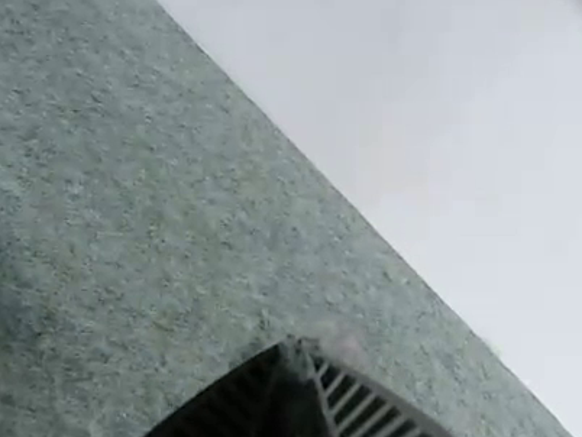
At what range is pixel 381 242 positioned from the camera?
0.474m

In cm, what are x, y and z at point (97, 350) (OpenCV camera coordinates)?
(-7.4, 5.1, 25.3)

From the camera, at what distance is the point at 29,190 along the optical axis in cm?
29.1

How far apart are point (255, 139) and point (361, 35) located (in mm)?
101

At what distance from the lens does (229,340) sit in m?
0.303

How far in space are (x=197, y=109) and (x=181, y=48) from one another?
71mm

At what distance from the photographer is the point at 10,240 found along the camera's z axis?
265 mm

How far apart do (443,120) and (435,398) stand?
0.187 meters

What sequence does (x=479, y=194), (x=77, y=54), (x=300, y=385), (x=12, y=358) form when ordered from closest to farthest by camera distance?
(x=300, y=385) < (x=12, y=358) < (x=77, y=54) < (x=479, y=194)

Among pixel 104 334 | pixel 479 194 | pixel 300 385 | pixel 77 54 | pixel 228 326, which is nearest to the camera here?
pixel 300 385

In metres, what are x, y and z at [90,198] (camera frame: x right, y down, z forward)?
(-0.093, -0.009, 0.312)

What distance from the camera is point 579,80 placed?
40.3cm

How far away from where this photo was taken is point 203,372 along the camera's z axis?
0.278 m

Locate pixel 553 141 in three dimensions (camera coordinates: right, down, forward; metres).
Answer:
(0.170, -0.050, 0.417)

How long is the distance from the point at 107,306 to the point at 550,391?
1.097 ft

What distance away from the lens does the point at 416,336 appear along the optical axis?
0.413 meters

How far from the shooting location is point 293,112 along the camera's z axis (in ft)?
1.606

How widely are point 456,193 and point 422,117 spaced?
0.057 m

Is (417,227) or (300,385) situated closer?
(300,385)

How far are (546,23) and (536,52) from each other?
18 mm

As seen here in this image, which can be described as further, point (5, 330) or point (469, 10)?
point (469, 10)

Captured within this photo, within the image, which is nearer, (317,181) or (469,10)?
(469,10)

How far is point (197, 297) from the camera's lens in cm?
30.9
